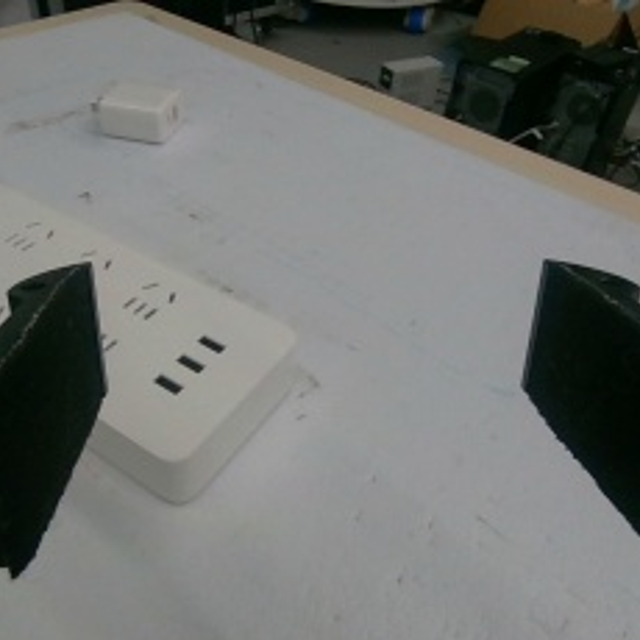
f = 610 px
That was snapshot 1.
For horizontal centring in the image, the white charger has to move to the right.
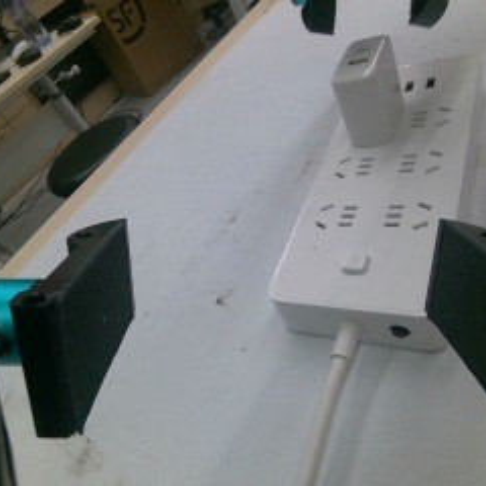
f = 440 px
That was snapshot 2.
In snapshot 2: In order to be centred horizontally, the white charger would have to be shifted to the left.
